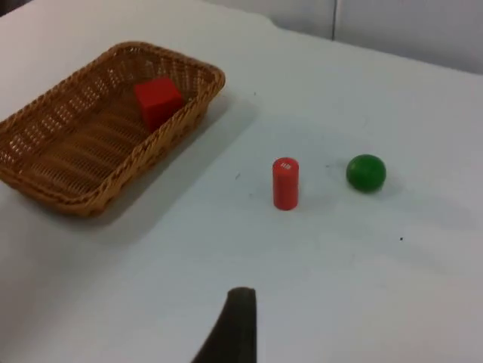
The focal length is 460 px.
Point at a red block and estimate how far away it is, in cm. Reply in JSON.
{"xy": [160, 98], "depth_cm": 59.0}
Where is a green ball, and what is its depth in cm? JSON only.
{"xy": [366, 169], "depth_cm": 52.2}
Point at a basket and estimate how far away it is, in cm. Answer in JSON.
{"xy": [76, 145], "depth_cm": 61.8}
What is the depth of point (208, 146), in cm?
62.0
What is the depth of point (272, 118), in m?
0.656
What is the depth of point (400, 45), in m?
0.768
